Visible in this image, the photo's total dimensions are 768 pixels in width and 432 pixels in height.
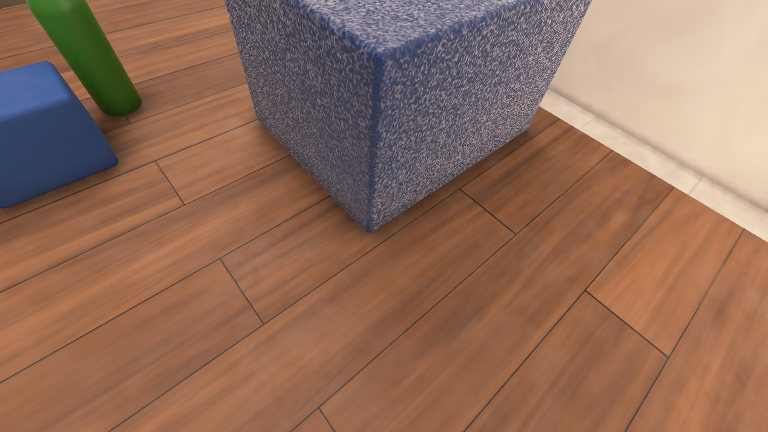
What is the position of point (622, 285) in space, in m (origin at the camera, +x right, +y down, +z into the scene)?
(0.345, 0.101, 0.497)

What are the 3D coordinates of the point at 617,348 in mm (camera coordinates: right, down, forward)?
(300, 170, 441)

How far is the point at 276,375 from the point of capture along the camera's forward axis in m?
0.395

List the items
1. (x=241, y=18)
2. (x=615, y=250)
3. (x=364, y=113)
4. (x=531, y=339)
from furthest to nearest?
(x=615, y=250) > (x=241, y=18) > (x=531, y=339) > (x=364, y=113)

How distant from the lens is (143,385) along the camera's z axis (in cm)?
37.9

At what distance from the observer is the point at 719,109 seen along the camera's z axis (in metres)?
1.330

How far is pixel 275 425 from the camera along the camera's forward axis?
0.366m

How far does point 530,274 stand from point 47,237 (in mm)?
684

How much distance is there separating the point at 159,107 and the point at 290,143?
301 millimetres

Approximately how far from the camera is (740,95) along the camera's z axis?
4.156 feet

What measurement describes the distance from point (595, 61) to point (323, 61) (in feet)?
5.508

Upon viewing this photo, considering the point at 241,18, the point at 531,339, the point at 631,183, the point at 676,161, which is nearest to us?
the point at 531,339

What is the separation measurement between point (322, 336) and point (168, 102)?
0.563m

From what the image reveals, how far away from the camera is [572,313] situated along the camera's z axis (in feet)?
1.528

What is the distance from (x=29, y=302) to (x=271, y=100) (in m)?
0.406

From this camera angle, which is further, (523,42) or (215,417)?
(523,42)

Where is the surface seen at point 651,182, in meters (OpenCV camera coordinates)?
(0.491, -0.062, 0.631)

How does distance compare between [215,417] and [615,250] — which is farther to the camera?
[615,250]

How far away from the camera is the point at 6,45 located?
0.748 meters

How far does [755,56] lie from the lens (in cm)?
119.1

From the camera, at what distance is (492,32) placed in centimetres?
38.3

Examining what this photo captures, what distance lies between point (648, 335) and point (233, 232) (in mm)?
589
